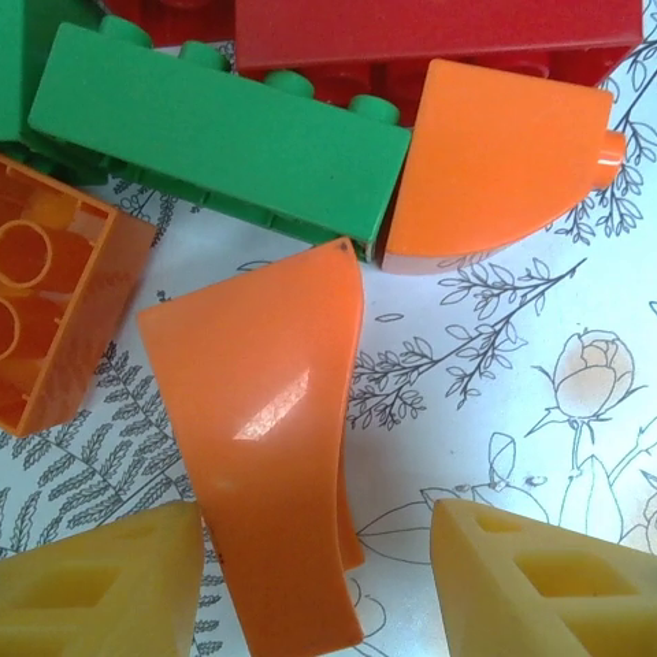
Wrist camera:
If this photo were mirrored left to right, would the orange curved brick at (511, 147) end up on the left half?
yes

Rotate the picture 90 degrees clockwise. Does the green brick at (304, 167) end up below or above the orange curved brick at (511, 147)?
above

